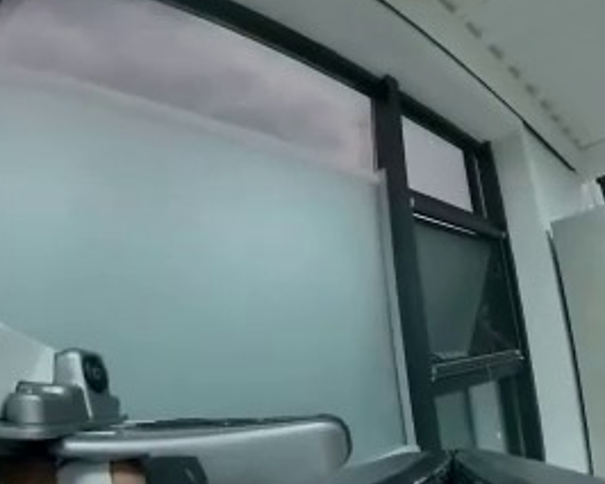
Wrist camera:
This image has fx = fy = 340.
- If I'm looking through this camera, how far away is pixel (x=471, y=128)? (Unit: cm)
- Somewhere near 194.3 centimetres.
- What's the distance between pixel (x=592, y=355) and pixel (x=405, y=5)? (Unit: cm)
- Best guess: 191.4 centimetres.
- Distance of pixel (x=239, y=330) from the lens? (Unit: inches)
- I'd estimate 40.7 inches.
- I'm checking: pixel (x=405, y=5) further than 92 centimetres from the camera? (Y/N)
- Y
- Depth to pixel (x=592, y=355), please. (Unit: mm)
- It's roughly 1205 millimetres from the lens.
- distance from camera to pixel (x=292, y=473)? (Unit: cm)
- Depth: 11.4 centimetres.
